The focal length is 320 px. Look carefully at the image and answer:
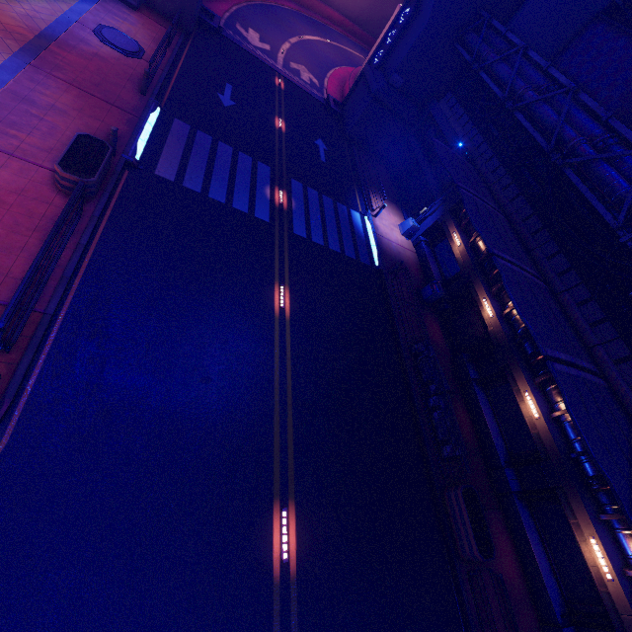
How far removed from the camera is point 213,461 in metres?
8.46

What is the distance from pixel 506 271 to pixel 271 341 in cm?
894

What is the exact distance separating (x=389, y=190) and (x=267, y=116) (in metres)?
10.5

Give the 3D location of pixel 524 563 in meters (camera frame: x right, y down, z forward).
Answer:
(8.11, 9.60, 12.27)

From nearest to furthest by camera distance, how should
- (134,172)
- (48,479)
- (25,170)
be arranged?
(48,479), (25,170), (134,172)

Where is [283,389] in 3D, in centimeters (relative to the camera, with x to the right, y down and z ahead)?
(-109, 251, 1077)

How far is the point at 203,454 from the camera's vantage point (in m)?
8.42

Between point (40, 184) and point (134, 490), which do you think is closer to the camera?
point (134, 490)

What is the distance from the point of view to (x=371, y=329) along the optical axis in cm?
1505

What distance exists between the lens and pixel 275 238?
574 inches

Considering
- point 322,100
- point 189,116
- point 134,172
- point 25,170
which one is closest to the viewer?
point 25,170

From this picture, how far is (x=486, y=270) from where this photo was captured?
17516 mm

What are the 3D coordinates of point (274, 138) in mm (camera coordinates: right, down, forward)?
(-2569, -10851, 19344)

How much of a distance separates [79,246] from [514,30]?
28020mm

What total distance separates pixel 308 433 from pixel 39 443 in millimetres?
6849

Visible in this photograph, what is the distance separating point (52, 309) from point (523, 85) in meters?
22.3

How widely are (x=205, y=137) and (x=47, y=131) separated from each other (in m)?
6.67

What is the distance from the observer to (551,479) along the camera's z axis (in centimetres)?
1211

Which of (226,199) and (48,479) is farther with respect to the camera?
(226,199)

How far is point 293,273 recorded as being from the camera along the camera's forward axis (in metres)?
14.1

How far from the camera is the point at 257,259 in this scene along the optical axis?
522 inches

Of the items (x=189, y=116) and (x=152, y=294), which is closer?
(x=152, y=294)

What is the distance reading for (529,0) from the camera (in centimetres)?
1973
